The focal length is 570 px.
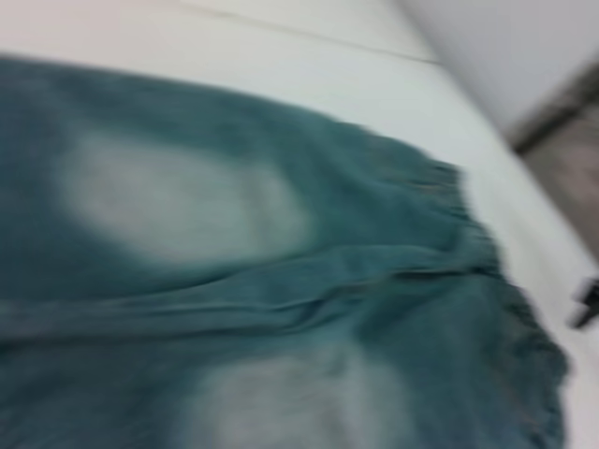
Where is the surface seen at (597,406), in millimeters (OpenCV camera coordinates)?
(287, 169, 543)

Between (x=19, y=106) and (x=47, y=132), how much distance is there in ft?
0.063

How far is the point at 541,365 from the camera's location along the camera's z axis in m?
0.508

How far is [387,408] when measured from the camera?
35.2 cm

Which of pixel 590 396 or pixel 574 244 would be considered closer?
pixel 590 396

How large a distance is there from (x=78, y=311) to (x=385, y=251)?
246 mm

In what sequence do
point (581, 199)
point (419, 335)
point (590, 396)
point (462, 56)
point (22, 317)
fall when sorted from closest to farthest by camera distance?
point (22, 317) → point (419, 335) → point (590, 396) → point (462, 56) → point (581, 199)

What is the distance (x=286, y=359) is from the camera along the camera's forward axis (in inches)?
12.23

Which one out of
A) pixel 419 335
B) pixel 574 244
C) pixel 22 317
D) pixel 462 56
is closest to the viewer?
pixel 22 317

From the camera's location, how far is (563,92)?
84.6cm

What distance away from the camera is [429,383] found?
390mm

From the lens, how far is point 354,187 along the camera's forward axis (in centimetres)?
46.3

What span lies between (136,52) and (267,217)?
0.148 metres

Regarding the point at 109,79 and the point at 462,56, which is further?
the point at 462,56

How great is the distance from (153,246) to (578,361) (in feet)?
1.511

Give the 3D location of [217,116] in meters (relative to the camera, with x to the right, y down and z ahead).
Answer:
(-0.054, -0.079, 0.404)

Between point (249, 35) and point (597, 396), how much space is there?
47.6cm

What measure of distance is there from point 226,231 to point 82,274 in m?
0.099

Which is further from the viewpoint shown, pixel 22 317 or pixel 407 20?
pixel 407 20

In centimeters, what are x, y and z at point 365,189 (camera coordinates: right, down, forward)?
(6.0, -3.2, 47.3)

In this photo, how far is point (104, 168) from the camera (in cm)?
31.6

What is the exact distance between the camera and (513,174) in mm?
775

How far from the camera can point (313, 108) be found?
0.518 metres
